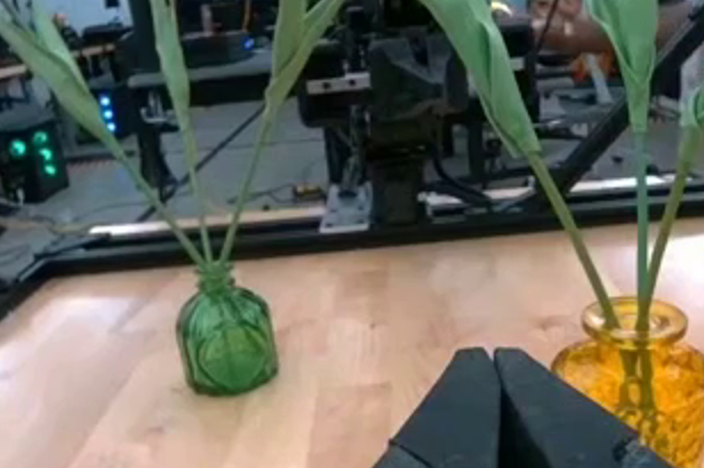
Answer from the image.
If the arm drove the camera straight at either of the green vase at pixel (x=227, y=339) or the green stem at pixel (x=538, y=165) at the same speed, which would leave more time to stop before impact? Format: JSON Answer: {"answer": "the green vase"}
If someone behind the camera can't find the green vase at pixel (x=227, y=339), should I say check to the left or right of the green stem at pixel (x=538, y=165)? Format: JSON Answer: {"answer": "left"}
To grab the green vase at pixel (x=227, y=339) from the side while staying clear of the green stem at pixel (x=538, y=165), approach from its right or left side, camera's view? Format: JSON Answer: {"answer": "left"}
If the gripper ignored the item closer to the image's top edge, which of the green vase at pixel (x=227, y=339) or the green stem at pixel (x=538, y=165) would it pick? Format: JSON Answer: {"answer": "the green vase"}
